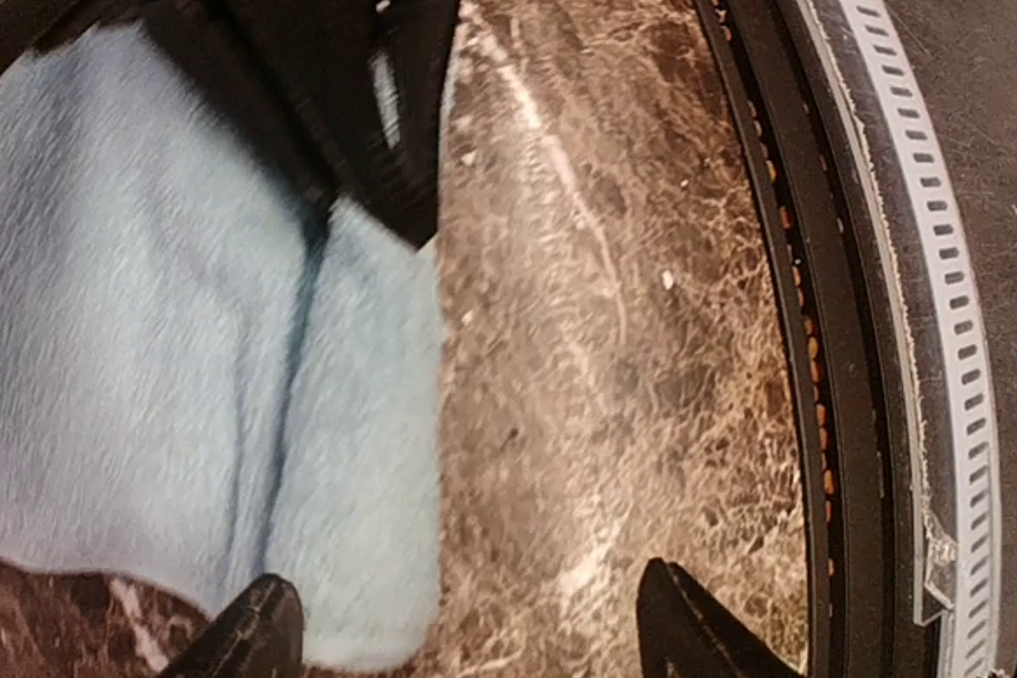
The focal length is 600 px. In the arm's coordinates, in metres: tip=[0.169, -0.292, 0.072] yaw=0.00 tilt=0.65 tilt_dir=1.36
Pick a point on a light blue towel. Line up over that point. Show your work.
Light blue towel: at (175, 376)
Where the gripper would land: (434, 534)
Gap right in the image: about -0.065 m
Gap up in the image: about 0.041 m
Image right, in the arm's axes = (cos(yaw), sin(yaw)) = (cos(0.00), sin(0.00)) = (1.000, 0.000)
Image up, in the arm's axes = (-sin(yaw), cos(yaw)) = (0.000, 1.000)
Move = gap right * image right + gap up * image up = -0.065 * (1.000, 0.000) + 0.041 * (0.000, 1.000) = (-0.065, 0.041) m
Target = tip + move = (0.169, -0.292) + (-0.065, 0.041) = (0.104, -0.251) m
Distance to move = sqrt((-0.065)^2 + 0.041^2) = 0.077 m
Lined up before the move (within 0.02 m)? 0.077 >= 0.02, so no
